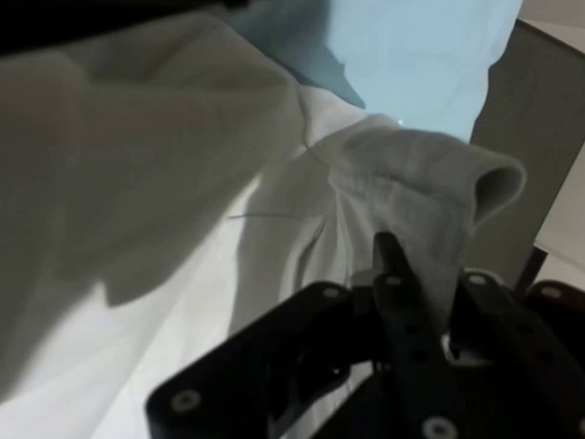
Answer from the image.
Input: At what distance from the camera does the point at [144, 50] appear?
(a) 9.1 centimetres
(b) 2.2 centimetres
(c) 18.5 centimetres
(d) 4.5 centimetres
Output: (c) 18.5 centimetres
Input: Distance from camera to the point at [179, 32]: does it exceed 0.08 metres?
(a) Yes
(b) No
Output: (a) Yes
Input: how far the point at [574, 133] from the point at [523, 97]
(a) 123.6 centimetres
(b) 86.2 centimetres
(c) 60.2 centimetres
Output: (c) 60.2 centimetres
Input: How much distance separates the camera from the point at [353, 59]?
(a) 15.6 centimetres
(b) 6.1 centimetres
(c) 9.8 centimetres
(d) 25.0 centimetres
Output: (d) 25.0 centimetres
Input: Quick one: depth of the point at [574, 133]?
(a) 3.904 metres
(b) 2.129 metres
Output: (b) 2.129 metres
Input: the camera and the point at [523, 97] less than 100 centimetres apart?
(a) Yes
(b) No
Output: (b) No
